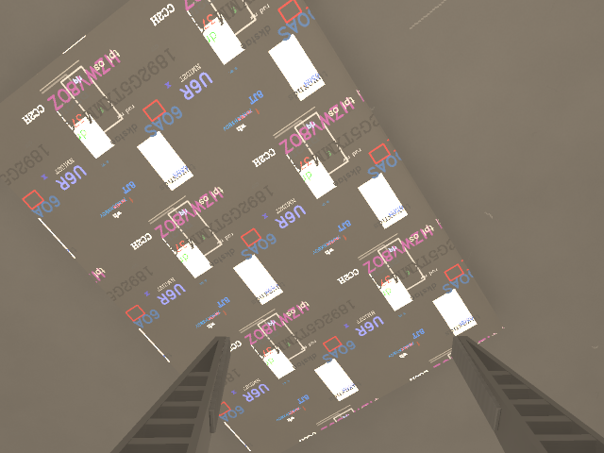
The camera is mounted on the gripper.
Camera frame vertical offset sign from the tool axis for pixel (311,58) = up
Camera frame vertical offset sign from the tool axis for pixel (379,170) = up
up/down move to align with the book (tool frame) = up by 0.005 meters
fingers to pixel (379,170) forward along the gripper's pointing direction = 0.112 meters
the book sideways distance from gripper = left by 0.036 meters
pixel (209,213) lateral side vs the fingertips = left
